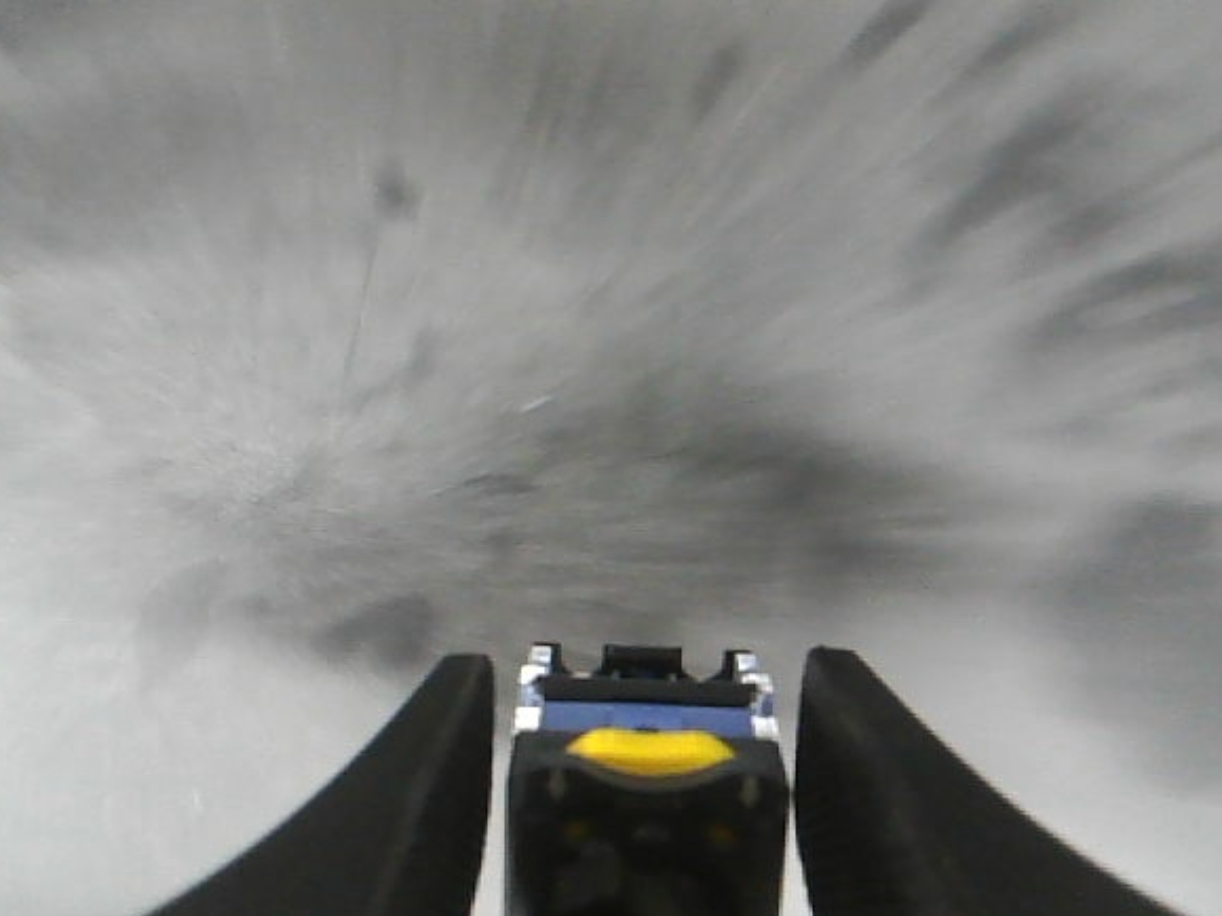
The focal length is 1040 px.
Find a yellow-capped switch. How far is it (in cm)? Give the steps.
Position in the image: (640, 752)
Opposite edges: (568, 750), (733, 755)
Apparent span = sqrt((733 - 568)**2 + (755 - 750)**2) = 165 px
Physical span ~ 1.5 cm
Depth = focal length * physical span / apparent span = 1040 * 1.5 / 165 = 9.5 cm
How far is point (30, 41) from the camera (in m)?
0.205
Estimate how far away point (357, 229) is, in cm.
20.2
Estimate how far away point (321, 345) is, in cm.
19.9
